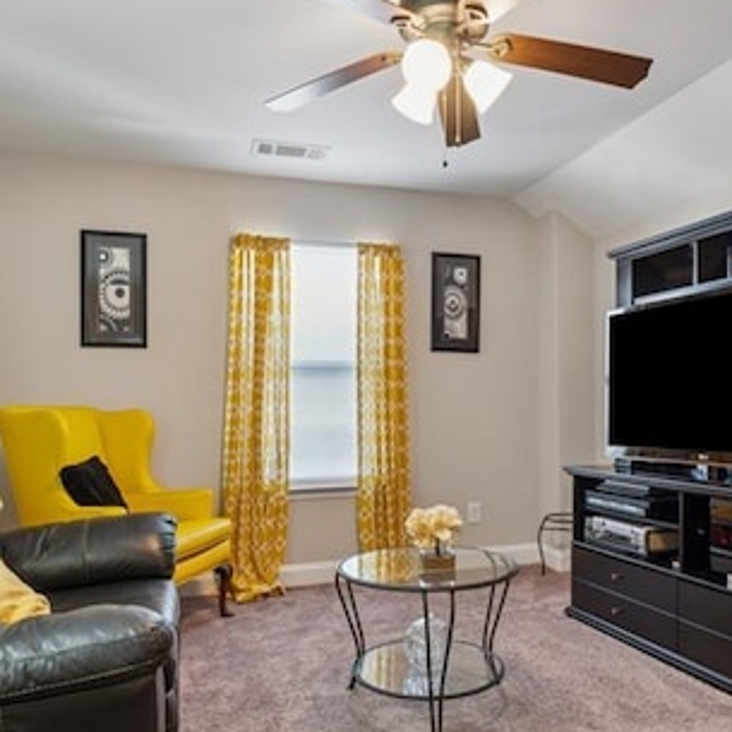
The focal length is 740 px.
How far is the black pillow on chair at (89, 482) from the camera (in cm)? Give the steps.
Edges: (93, 455), (120, 509)
True span ≈ 27.8 cm
Span in the image = √((120 − 93)² + (509 − 455)²) = 60 px
Depth = focal length × true span / span in the image = 740 × 27.8 / 60 = 342.9 cm
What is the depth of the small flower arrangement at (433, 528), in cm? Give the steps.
Edges: (404, 524), (463, 524)
True span ≈ 21.9 cm
Span in the image = 463 − 404 = 59 px
Depth = focal length × true span / span in the image = 740 × 21.9 / 59 = 274.7 cm
